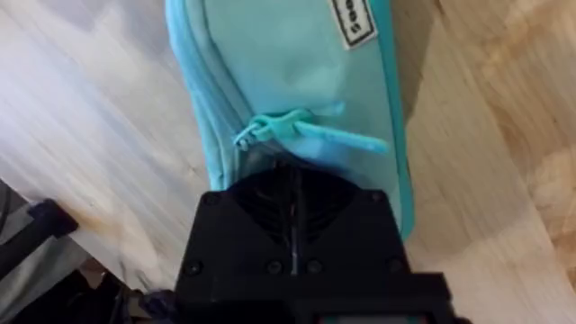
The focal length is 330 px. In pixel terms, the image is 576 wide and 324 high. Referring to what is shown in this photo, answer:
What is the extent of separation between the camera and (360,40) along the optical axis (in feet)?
0.505

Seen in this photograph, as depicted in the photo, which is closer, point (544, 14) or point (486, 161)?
point (544, 14)

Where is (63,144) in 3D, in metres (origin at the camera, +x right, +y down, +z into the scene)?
(-0.212, -0.012, 0.305)

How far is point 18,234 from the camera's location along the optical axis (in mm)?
347

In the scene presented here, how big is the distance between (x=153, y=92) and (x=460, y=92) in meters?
0.207

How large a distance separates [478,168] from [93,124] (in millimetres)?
298

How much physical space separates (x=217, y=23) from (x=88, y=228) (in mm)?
338

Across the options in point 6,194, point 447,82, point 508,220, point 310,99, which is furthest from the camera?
point 6,194

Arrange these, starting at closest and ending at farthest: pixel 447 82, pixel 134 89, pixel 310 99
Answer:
pixel 310 99, pixel 447 82, pixel 134 89

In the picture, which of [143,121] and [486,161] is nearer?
[486,161]

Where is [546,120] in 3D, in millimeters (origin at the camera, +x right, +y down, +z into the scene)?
(141, -21, 182)

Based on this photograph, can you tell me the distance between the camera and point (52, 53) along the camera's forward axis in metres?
0.250

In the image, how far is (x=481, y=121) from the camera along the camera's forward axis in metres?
0.192

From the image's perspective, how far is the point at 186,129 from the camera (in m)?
0.255

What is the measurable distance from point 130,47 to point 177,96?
45 millimetres

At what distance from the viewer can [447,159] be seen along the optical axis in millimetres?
210

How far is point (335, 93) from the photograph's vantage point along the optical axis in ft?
0.511

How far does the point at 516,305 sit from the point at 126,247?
1.267ft

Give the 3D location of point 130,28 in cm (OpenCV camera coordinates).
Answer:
(-10.9, -8.7, 22.1)

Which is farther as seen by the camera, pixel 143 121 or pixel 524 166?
pixel 143 121

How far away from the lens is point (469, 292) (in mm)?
267

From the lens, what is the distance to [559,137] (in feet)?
0.608

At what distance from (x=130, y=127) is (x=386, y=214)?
22.3 centimetres
